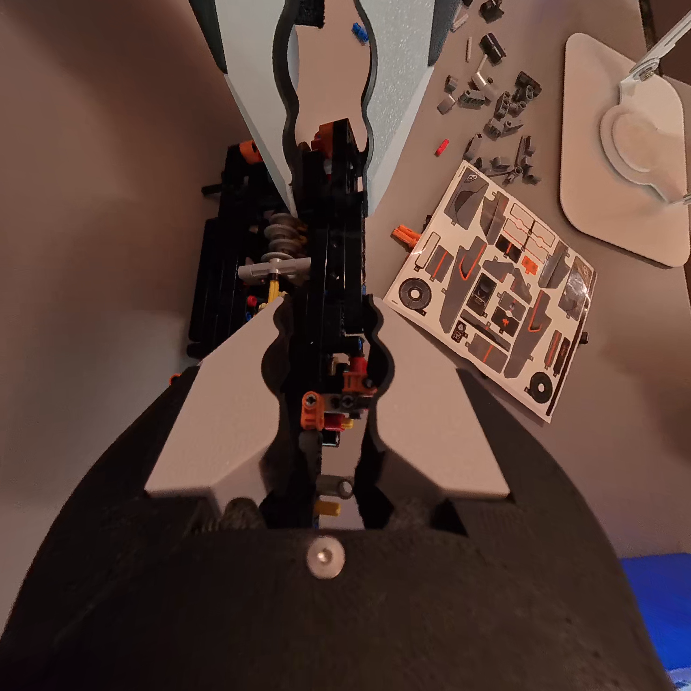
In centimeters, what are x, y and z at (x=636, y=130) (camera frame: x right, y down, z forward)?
(28.8, -21.6, 33.1)

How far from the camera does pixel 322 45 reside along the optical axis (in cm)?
23.9

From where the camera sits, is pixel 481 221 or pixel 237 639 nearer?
pixel 237 639

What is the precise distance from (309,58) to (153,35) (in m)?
0.105

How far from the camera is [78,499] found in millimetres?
59

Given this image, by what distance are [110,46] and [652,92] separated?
0.516m

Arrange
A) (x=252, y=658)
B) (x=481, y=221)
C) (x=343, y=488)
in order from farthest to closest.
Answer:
(x=481, y=221) → (x=343, y=488) → (x=252, y=658)

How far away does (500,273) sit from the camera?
0.261m

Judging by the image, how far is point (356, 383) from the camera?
0.134m

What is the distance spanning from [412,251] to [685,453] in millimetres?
310

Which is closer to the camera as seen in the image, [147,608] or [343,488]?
[147,608]

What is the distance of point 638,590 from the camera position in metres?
0.215

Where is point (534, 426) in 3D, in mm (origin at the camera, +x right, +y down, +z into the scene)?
(144, 61, 261)

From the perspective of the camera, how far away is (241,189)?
0.580ft

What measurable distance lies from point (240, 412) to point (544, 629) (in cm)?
6.4

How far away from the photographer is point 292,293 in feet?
0.524

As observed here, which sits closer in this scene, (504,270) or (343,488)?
(343,488)

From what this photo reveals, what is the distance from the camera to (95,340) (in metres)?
0.171

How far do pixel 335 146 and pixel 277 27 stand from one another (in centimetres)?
6.3

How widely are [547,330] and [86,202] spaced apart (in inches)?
13.04

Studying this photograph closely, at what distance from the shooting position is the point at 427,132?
0.859 feet

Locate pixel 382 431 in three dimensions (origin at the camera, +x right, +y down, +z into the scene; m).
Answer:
(0.008, 0.019, 0.076)

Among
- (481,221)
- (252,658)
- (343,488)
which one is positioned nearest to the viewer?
(252,658)
